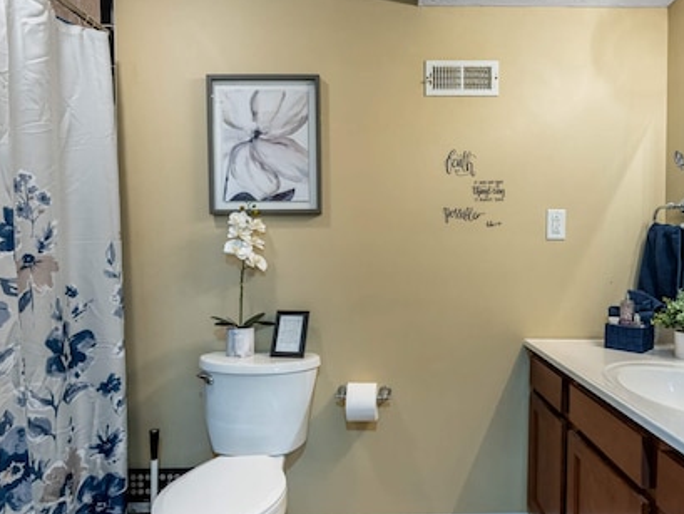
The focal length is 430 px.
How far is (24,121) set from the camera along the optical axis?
4.57ft

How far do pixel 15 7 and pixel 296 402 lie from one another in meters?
1.47

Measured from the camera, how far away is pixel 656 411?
0.83 meters

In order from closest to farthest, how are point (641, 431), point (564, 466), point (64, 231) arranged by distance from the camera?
1. point (641, 431)
2. point (564, 466)
3. point (64, 231)

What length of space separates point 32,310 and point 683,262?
219cm

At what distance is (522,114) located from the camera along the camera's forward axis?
1.64 m

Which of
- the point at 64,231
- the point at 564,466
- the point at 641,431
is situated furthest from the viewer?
the point at 64,231

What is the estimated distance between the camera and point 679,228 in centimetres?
142

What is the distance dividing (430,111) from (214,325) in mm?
1220

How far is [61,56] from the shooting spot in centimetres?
157

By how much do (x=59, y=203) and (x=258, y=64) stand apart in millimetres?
857

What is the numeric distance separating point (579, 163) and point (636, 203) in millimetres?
287

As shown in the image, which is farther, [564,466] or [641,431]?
[564,466]

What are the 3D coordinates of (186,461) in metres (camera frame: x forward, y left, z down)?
(1.81, 0.61, 0.83)

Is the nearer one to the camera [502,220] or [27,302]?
[27,302]

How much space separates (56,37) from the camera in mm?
1544

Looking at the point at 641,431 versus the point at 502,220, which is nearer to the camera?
the point at 641,431

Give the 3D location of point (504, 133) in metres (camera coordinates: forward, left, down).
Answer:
(1.65, -0.67, -0.50)

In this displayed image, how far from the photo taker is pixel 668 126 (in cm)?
156

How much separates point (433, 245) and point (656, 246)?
0.84 m

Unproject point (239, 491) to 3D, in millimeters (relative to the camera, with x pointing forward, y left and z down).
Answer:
(1292, 287, 691)

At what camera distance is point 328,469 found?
175 cm

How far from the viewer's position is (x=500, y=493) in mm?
1662
